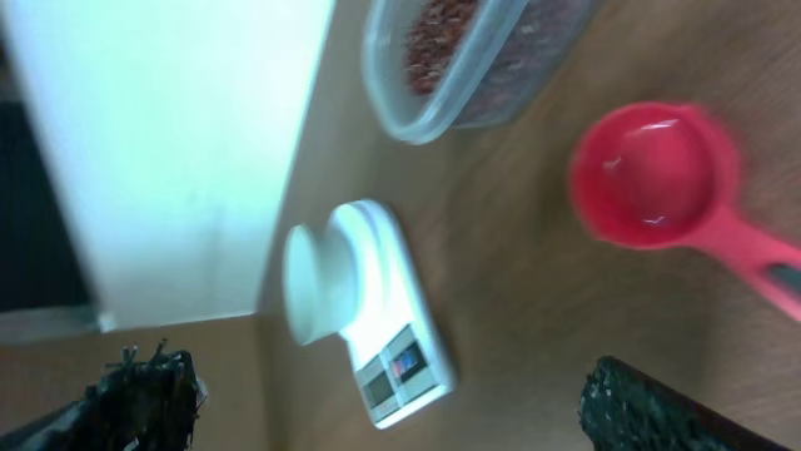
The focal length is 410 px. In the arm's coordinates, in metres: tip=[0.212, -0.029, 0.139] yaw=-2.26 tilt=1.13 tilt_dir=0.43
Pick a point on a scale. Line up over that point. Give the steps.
Scale: pixel (352, 286)
Where the gripper would land: (721, 308)
Gap right in the picture ≈ -0.273 m
Gap up in the picture ≈ -0.029 m, ignoring height (the point only appears above the landing spot because of the viewpoint)
Picture right, in the arm's axes = (cos(yaw), sin(yaw)) = (cos(-2.26), sin(-2.26)) = (-0.636, -0.772)
Picture up, in the arm's axes = (-sin(yaw), cos(yaw)) = (0.772, -0.636)
Move = gap right × picture right + gap up × picture up = -0.273 × (-0.636, -0.772) + (-0.029) × (0.772, -0.636) = (0.151, 0.229) m
Target = tip + move = (0.212, -0.029) + (0.151, 0.229) = (0.363, 0.200) m
Length of the move = √(0.151² + 0.229²) = 0.274 m
Lined up to begin with (within 0.02 m)? 0.274 ≥ 0.02, so no
